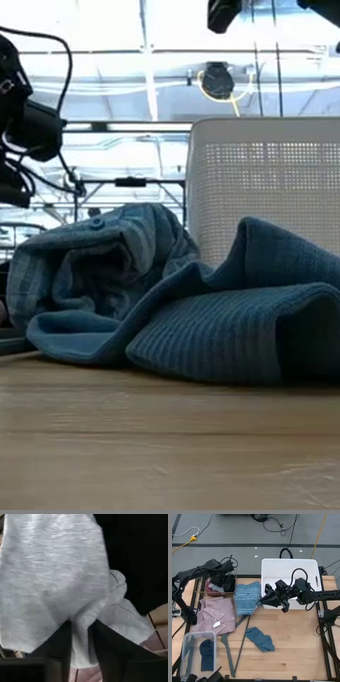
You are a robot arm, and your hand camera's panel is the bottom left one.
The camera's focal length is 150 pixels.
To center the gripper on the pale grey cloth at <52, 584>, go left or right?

left

